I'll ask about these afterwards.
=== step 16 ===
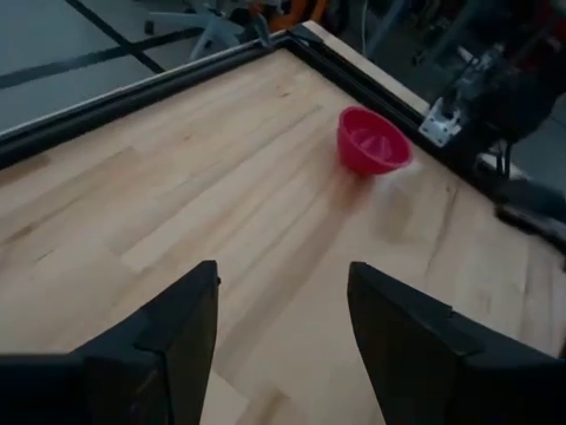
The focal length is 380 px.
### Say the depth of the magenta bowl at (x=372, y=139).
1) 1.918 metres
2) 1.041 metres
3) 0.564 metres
3) 0.564 metres

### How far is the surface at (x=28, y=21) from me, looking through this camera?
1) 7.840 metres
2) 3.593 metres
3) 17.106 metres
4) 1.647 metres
4) 1.647 metres

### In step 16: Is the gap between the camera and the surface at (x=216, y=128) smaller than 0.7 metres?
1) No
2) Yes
2) Yes

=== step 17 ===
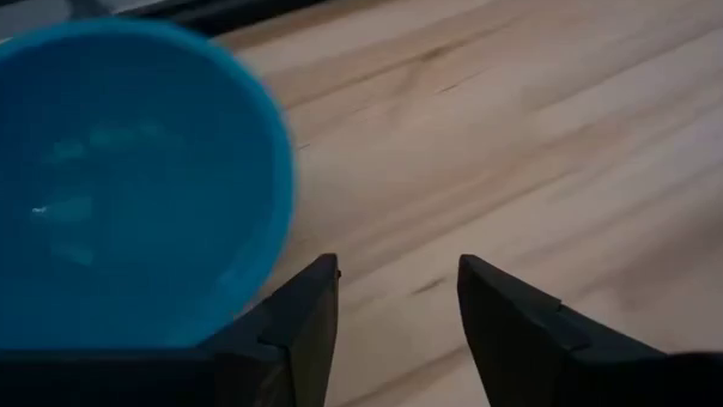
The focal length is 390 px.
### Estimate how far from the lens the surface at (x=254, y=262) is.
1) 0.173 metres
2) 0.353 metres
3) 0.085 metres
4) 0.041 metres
1) 0.173 metres

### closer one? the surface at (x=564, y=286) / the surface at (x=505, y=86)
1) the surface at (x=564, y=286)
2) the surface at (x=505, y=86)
1) the surface at (x=564, y=286)

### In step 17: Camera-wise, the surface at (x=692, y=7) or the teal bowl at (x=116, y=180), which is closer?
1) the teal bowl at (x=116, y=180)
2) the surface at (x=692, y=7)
1) the teal bowl at (x=116, y=180)

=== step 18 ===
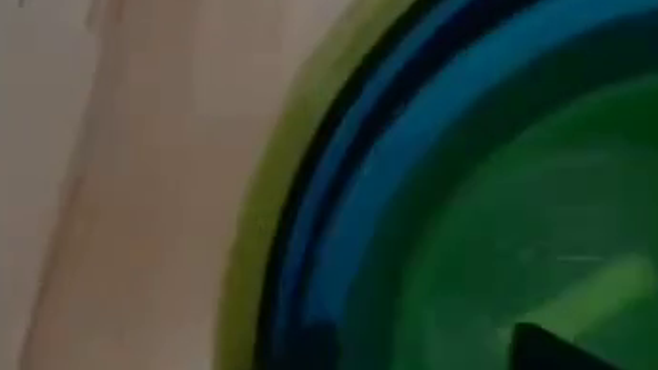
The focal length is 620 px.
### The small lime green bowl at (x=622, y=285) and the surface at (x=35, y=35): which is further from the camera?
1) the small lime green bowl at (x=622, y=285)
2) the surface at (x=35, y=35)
2) the surface at (x=35, y=35)

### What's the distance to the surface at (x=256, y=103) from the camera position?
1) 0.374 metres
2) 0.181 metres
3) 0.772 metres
2) 0.181 metres

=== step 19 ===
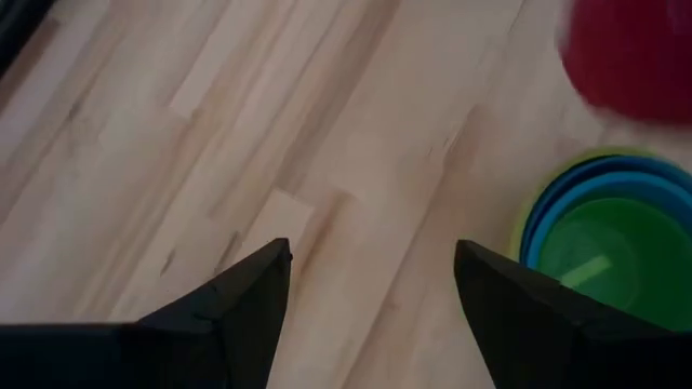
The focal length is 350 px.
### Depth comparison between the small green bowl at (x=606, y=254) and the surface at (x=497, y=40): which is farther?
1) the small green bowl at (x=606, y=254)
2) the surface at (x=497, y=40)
2) the surface at (x=497, y=40)

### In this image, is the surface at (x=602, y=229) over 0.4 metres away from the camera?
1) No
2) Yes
1) No

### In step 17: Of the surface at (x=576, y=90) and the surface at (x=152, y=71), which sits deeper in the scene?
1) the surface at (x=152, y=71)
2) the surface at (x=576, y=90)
2) the surface at (x=576, y=90)

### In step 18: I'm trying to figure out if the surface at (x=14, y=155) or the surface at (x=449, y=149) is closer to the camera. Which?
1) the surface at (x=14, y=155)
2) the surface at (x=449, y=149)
2) the surface at (x=449, y=149)

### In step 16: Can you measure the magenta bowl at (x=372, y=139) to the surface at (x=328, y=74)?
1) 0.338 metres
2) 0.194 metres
2) 0.194 metres

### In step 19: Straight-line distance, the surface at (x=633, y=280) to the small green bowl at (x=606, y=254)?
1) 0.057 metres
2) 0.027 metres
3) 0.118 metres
2) 0.027 metres

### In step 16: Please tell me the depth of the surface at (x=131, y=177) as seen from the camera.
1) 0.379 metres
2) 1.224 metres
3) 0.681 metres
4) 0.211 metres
1) 0.379 metres

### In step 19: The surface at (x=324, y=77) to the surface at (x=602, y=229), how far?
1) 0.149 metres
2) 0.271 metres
2) 0.271 metres

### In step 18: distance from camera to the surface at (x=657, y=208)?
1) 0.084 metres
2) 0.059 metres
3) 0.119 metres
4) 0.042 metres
3) 0.119 metres

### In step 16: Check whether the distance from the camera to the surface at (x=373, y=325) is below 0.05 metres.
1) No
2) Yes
1) No

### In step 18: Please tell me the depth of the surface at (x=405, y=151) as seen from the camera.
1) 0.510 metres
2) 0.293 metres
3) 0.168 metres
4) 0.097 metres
4) 0.097 metres

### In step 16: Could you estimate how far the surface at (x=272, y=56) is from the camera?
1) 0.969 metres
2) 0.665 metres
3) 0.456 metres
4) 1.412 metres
2) 0.665 metres

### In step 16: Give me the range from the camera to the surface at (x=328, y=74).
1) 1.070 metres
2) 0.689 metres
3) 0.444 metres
2) 0.689 metres

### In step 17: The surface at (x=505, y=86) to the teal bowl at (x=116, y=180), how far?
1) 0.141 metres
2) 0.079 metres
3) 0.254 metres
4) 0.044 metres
3) 0.254 metres

